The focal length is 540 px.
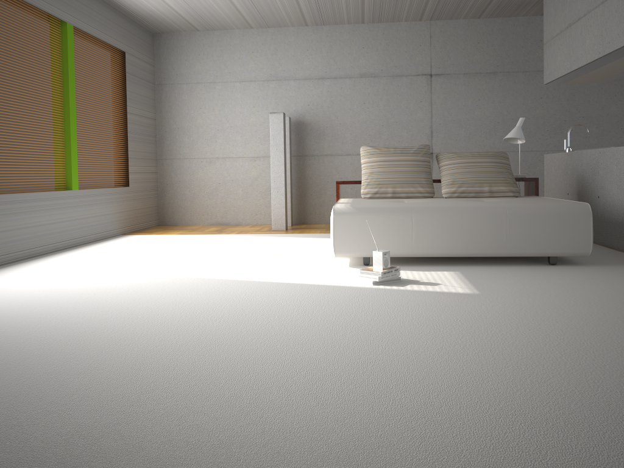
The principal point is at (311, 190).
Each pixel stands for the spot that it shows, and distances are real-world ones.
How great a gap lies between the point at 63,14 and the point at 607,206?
626 centimetres

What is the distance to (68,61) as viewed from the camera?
6220 millimetres

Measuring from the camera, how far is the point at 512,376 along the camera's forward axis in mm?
2103

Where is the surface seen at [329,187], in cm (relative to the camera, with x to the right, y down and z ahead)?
(29, -6, 859)

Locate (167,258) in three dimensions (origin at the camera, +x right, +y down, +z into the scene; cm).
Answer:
(-142, 66, 527)

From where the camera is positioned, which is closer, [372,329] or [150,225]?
[372,329]

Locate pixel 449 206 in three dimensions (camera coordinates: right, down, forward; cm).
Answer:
(116, 13, 454)

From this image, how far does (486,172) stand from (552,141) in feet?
10.4

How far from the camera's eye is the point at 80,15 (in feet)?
21.3

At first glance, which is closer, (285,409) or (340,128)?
(285,409)

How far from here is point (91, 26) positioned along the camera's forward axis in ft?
22.1

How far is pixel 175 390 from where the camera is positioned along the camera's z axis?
2.02 meters

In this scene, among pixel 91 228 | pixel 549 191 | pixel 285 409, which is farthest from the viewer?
pixel 549 191

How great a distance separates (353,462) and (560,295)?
2440 mm

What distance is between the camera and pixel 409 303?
329 cm

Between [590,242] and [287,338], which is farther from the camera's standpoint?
[590,242]

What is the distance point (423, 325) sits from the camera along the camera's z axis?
2.83 meters

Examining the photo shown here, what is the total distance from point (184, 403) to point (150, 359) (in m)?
0.53

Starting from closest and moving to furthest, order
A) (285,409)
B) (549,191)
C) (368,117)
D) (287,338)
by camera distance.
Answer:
(285,409)
(287,338)
(549,191)
(368,117)

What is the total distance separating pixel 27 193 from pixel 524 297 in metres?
4.71

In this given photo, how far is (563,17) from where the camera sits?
6603mm

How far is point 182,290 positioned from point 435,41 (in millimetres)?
6159

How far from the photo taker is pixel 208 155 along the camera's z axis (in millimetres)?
8760
